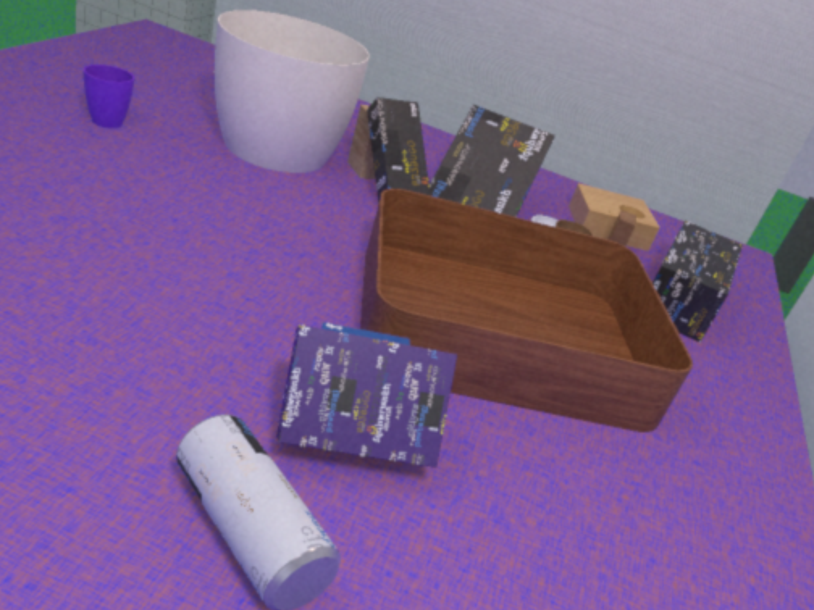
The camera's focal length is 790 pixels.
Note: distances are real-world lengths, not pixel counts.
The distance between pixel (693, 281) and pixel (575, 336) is 16.3 centimetres.
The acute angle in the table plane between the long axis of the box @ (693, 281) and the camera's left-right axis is 64 deg.
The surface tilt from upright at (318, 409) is 36 deg.
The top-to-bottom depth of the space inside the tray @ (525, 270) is 7.0 centimetres.
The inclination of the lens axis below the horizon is 30 deg.
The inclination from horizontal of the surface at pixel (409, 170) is 41 deg.
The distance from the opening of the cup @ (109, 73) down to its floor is 5.8 centimetres.
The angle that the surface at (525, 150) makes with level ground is 35 deg.
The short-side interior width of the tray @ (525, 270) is 25.4 centimetres.
